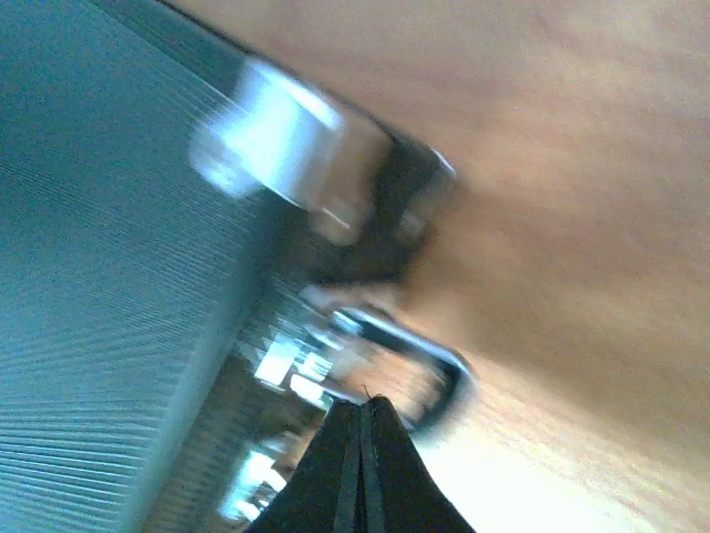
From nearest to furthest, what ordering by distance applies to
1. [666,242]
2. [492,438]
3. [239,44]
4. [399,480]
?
[399,480] → [666,242] → [492,438] → [239,44]

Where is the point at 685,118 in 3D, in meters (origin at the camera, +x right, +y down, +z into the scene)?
(0.070, -0.032, 0.092)

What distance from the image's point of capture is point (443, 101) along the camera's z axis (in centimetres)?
12.3

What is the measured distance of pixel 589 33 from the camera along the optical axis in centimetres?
10.3

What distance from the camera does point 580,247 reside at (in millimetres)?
103

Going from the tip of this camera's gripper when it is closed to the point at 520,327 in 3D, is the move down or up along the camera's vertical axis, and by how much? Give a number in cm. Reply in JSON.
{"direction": "up", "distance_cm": 1.9}

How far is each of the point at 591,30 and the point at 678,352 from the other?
76 millimetres

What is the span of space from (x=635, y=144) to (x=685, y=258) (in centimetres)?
2.7

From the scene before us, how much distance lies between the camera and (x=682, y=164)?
9.3cm

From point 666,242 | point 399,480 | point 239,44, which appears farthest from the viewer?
point 239,44

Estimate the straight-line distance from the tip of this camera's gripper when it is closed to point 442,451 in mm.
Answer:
40

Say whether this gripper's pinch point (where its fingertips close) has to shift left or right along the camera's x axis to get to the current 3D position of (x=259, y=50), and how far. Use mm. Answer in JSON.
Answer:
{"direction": "left", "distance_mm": 37}

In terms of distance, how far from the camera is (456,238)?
12.0cm

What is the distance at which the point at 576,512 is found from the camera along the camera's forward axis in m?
0.103

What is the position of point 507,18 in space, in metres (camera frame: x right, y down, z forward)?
(0.040, -0.065, 0.113)

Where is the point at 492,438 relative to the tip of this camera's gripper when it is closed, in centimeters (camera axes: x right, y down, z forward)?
(3.5, 1.1, 1.9)

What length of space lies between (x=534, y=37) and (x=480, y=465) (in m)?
0.112

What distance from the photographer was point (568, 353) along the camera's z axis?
10.5cm

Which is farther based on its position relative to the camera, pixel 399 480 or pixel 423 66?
pixel 423 66

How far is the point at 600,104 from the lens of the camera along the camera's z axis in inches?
3.98

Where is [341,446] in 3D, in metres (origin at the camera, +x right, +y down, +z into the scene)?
(-0.002, 0.028, 0.069)

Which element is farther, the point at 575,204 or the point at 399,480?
the point at 575,204

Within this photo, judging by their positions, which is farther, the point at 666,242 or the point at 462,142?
the point at 462,142

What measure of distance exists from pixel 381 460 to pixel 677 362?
2.82 inches

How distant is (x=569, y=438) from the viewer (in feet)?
0.342

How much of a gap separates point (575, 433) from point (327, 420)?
64 mm

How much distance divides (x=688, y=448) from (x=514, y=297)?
0.155ft
